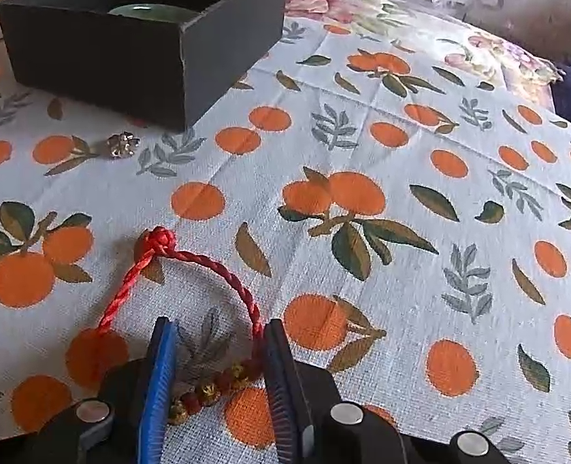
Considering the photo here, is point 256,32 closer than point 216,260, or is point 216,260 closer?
point 216,260

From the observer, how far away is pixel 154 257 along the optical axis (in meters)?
0.145

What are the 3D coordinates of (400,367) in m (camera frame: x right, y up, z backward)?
(0.039, -0.045, -0.132)

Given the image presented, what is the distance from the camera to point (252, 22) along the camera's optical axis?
0.208m

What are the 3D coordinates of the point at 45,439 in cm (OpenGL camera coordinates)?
(-4.1, -3.8, -5.9)

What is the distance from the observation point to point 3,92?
0.200m

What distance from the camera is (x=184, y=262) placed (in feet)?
0.477

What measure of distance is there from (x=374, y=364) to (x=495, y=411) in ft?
0.164

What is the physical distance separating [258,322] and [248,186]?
0.207ft

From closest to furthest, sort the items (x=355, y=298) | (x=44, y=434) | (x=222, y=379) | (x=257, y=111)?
1. (x=44, y=434)
2. (x=222, y=379)
3. (x=355, y=298)
4. (x=257, y=111)

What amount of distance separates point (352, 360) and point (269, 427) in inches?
1.38

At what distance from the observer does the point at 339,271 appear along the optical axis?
153mm

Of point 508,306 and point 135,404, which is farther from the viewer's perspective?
point 508,306

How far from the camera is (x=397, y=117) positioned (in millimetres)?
224

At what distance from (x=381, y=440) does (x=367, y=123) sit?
17.5 centimetres

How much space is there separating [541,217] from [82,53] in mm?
245

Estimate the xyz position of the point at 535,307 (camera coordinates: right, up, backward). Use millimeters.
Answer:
(109, -31, -155)

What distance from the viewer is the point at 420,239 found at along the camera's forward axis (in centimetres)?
16.9

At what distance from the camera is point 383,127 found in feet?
0.709

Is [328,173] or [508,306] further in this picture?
[328,173]

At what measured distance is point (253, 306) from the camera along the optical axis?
13.6cm

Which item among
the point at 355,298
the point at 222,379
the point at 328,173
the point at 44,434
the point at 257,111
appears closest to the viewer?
the point at 44,434

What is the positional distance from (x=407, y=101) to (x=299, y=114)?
0.074 metres
